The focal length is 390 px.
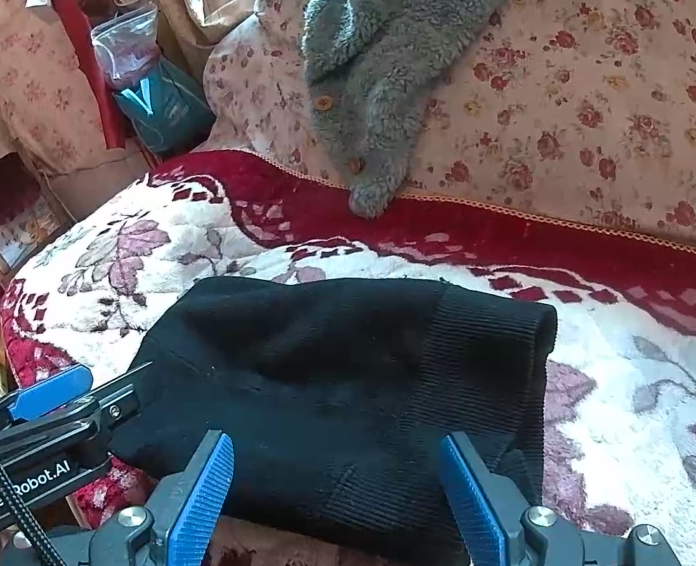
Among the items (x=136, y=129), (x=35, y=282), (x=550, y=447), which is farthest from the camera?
(x=136, y=129)

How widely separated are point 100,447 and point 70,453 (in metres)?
0.01

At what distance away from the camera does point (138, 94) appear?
0.79 m

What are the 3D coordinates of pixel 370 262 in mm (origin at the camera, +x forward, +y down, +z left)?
(398, -21, -22)

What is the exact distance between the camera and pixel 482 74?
41.0 cm

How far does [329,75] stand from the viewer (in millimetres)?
529

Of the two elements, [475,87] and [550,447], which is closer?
[550,447]

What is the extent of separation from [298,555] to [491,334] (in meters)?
0.14

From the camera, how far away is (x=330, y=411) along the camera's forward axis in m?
0.18

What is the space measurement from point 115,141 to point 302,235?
2.332ft

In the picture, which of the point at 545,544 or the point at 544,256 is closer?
the point at 545,544

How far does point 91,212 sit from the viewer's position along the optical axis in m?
1.24

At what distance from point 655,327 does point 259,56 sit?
761 millimetres

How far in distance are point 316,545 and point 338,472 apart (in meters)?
0.06

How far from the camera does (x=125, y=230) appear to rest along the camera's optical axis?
51.2 cm

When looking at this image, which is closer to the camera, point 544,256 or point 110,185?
point 544,256

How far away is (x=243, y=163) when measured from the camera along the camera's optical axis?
61.0cm

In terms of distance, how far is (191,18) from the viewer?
75.7 cm

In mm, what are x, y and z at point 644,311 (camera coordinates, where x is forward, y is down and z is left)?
(239, 13, -229)

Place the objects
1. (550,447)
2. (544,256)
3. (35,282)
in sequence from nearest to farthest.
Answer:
1. (550,447)
2. (544,256)
3. (35,282)

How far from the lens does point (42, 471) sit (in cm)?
8.3

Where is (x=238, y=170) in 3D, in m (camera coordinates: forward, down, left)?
(0.598, -0.185, 0.172)

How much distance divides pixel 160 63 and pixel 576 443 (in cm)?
112.3
